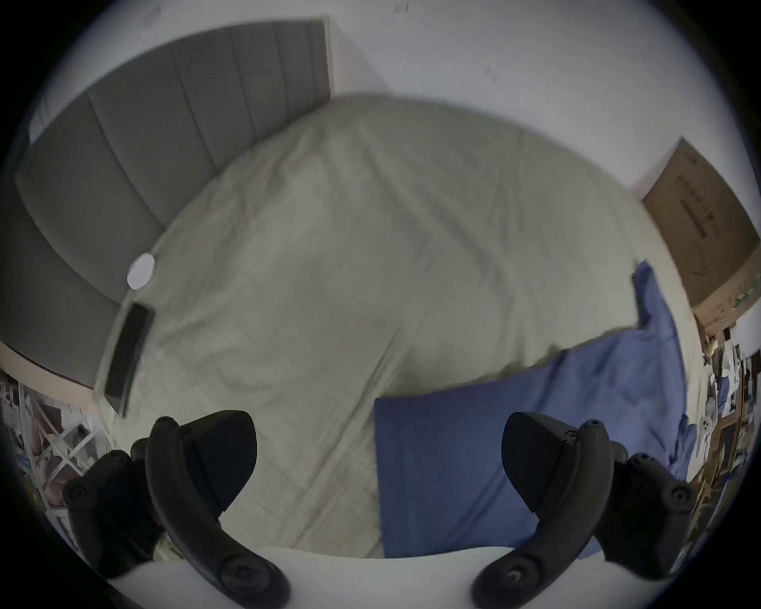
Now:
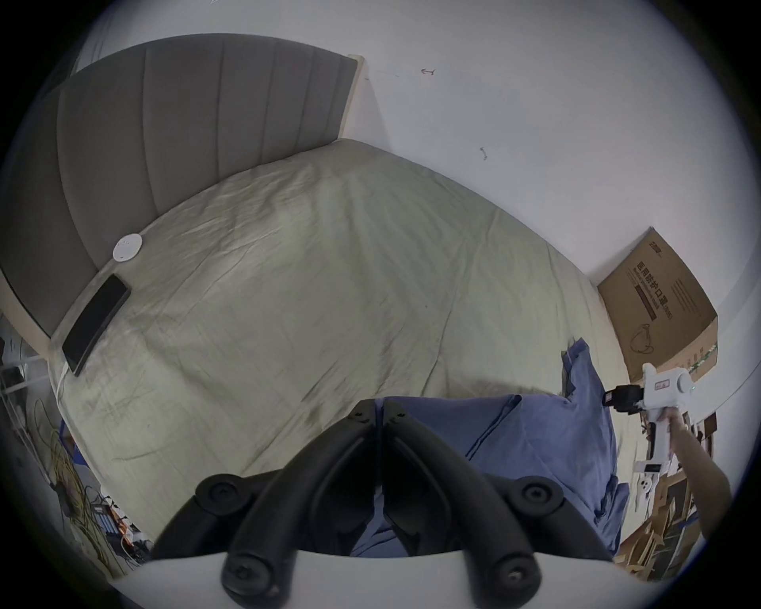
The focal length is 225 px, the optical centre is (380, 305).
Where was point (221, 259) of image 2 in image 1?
[239, 246]
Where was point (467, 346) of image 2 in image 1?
[540, 280]
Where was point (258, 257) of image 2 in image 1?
[279, 231]
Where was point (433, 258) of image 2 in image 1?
[476, 186]
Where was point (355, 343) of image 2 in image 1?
[416, 299]
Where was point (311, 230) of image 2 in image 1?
[331, 187]
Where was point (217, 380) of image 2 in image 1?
[264, 381]
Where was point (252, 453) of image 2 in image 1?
[318, 458]
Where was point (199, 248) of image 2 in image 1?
[214, 243]
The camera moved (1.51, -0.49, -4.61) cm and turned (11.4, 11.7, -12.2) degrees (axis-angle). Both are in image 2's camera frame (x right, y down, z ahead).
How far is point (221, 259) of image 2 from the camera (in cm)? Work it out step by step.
Match in image 1: (239, 246)
Lens distortion: too large to triangulate
Estimated depth ≈ 26.3 cm
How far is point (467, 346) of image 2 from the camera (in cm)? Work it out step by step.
Match in image 1: (540, 280)
Lens distortion: too large to triangulate
Estimated depth ≈ 30.5 cm
